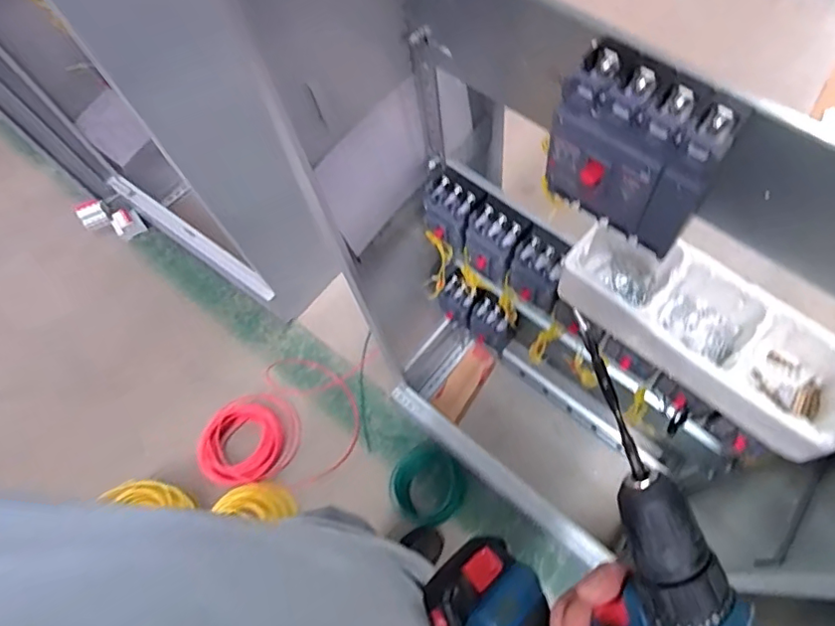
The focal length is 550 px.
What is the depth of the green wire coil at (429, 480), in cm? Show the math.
Edges: (401, 457), (452, 516)
Actual size ≈ 20.9 cm
Size in the image = √((452 - 401)² + (516 - 457)²) = 78 px
Distance = focal length × actual size / size in the image = 550 × 20.9 / 78 = 147.4 cm
